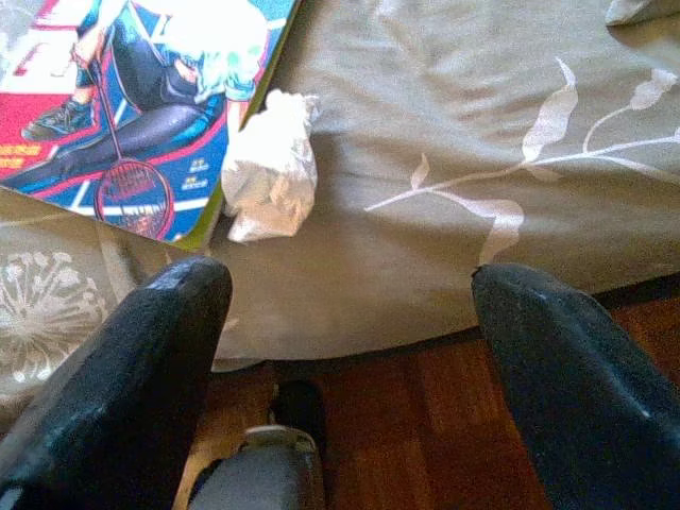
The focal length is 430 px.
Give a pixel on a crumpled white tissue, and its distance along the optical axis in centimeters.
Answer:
(270,166), 17.7 centimeters

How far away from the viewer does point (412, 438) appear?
0.67m

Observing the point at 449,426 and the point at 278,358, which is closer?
the point at 278,358

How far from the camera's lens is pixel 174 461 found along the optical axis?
7.1 cm

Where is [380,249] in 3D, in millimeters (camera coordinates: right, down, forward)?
(19, -2, 225)

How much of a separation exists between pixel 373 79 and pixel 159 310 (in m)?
0.20

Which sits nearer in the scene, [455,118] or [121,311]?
[121,311]

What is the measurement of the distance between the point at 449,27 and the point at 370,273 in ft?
0.48

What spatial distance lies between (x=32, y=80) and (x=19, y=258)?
0.09 metres

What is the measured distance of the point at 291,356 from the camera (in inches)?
10.10

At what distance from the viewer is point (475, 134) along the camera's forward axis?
22.7cm

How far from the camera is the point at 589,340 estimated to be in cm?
6.4

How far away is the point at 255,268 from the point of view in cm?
22.7

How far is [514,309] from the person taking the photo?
0.08 metres

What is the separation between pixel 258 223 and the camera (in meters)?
0.20

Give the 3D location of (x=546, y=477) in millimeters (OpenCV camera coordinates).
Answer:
(35, 39, 73)

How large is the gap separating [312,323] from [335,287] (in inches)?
1.10

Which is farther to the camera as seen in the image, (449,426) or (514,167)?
(449,426)
